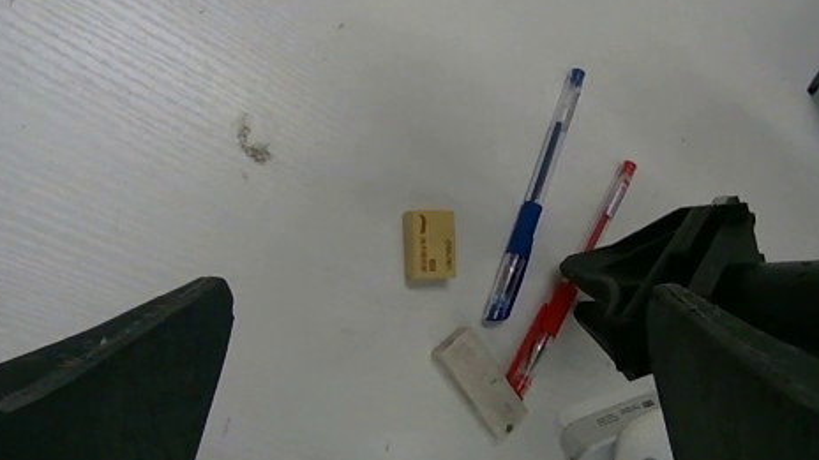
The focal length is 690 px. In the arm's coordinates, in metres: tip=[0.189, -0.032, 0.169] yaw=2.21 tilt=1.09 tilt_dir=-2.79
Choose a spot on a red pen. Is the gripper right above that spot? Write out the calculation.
Red pen: pixel (551, 314)
Where the gripper would land: (267, 300)
Gap right in the image ≈ 0.143 m
Gap up in the image ≈ -0.005 m
Image right, in the arm's axes = (cos(yaw), sin(yaw)) = (cos(2.21), sin(2.21)) = (-0.597, 0.803)
Image up, in the arm's axes = (-sin(yaw), cos(yaw)) = (-0.803, -0.597)
Move = gap right · image right + gap up · image up = 0.143 · (-0.597, 0.803) + (-0.005) · (-0.803, -0.597) = (-0.081, 0.118) m
Target = tip + move = (0.189, -0.032) + (-0.081, 0.118) = (0.108, 0.086) m
Distance to move = √((-0.081)² + 0.118²) = 0.143 m
Lined up (within 0.02 m)? 0.143 ≥ 0.02, so no
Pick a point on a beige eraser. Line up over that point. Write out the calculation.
Beige eraser: pixel (429, 230)
Where the gripper would land: (267, 300)
Gap right in the image ≈ 0.069 m
Gap up in the image ≈ 0.033 m
Image right, in the arm's axes = (cos(yaw), sin(yaw)) = (cos(2.21), sin(2.21)) = (-0.597, 0.803)
Image up, in the arm's axes = (-sin(yaw), cos(yaw)) = (-0.803, -0.597)
Move = gap right · image right + gap up · image up = 0.069 · (-0.597, 0.803) + 0.033 · (-0.803, -0.597) = (-0.068, 0.036) m
Target = tip + move = (0.189, -0.032) + (-0.068, 0.036) = (0.121, 0.004) m
Distance to move = √((-0.068)² + 0.036²) = 0.077 m
Lined up already (within 0.02 m)? 0.077 ≥ 0.02, so no
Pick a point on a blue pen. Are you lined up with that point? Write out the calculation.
Blue pen: pixel (509, 279)
Where the gripper would land: (267, 300)
Gap right in the image ≈ 0.116 m
Gap up in the image ≈ 0.012 m
Image right, in the arm's axes = (cos(yaw), sin(yaw)) = (cos(2.21), sin(2.21)) = (-0.597, 0.803)
Image up, in the arm's axes = (-sin(yaw), cos(yaw)) = (-0.803, -0.597)
Move = gap right · image right + gap up · image up = 0.116 · (-0.597, 0.803) + 0.012 · (-0.803, -0.597) = (-0.079, 0.086) m
Target = tip + move = (0.189, -0.032) + (-0.079, 0.086) = (0.110, 0.054) m
Distance to move = √((-0.079)² + 0.086²) = 0.117 m
Lined up (within 0.02 m)? 0.117 ≥ 0.02, so no
